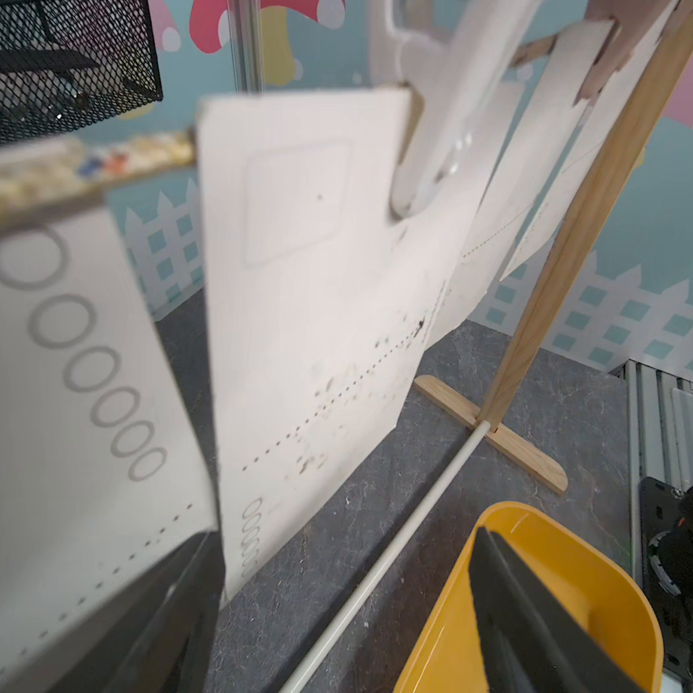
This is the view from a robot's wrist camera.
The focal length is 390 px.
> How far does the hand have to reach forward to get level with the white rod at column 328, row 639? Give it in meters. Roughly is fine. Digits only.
0.13
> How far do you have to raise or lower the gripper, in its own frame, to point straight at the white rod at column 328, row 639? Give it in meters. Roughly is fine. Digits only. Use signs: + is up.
-0.29
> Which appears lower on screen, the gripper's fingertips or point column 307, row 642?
point column 307, row 642
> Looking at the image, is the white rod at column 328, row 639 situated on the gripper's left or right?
left
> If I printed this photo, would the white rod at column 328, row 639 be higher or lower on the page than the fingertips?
lower
